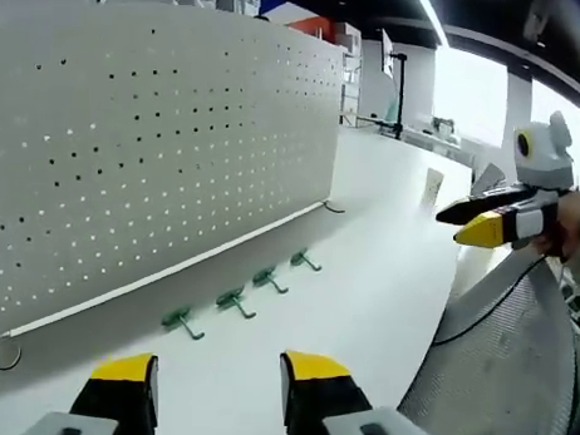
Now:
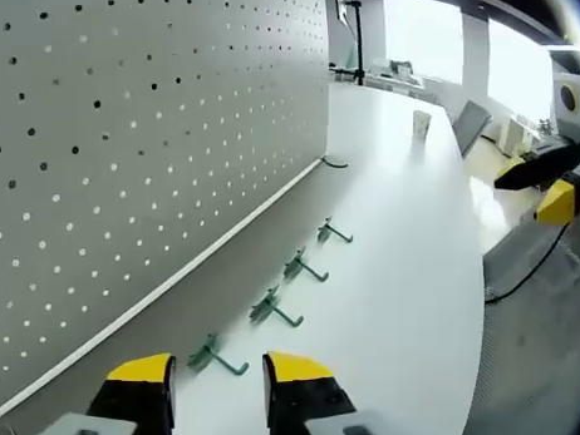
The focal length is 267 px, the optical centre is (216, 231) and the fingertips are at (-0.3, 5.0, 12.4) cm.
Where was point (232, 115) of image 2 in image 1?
[236, 157]
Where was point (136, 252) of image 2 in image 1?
[130, 248]
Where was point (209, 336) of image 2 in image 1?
[183, 308]
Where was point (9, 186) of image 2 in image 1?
[54, 184]
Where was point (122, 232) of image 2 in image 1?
[122, 231]
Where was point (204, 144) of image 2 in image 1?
[209, 176]
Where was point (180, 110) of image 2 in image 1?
[194, 150]
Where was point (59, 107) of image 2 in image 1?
[97, 139]
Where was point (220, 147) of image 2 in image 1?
[222, 179]
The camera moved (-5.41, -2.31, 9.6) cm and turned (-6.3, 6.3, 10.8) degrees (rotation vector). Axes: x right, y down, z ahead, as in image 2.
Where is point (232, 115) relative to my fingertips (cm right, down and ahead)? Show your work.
Match in image 1: (236, 157)
Lens distortion: small
Corrected for the turn = (236, 157) rotated by (6.3, -6.3, -10.8) degrees = (189, 125)
Parallax in x = 189 - 232 = -43 px
Pixels from centre = 189 - 216 = -27 px
Depth = (focal length × move right - pixels from centre × move ahead) / parallax = (267 × (-5.41) - (-27) × 9.6) / (-43) = (-1444.47 - (-259.2)) / (-43) = -1185.27 / (-43) = 27.6 cm
Right of the camera ≈ 1.8 cm
Down from the camera ≈ -12.8 cm
Offset = (right, down, depth) - fingertips = (1.8, -12.8, 27.6) - (-0.3, 5.0, 12.4) = (2.1, -17.8, 15.2) cm
Between the fingers? no
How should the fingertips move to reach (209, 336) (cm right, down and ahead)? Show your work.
Match in image 1: (183, 308)
Lens distortion: small
Corrected for the turn = (183, 308) rotated by (6.3, -6.3, -10.8) degrees = (166, 286)
Parallax in y = 286 - 336 = -50 px
Pixels from centre = 286 - 231 = 55 px
Depth = (focal length × move down - pixels from centre × move ahead) / parallax = (267 × (-2.31) - 55 × 9.6) / (-50) = (-616.77 - 528) / (-50) = -1144.77 / (-50) = 22.9 cm
Right of the camera ≈ -0.7 cm
Down from the camera ≈ 9.6 cm
Offset = (right, down, depth) - fingertips = (-0.7, 9.6, 22.9) - (-0.3, 5.0, 12.4) = (-0.4, 4.6, 10.5) cm
Between the fingers? no
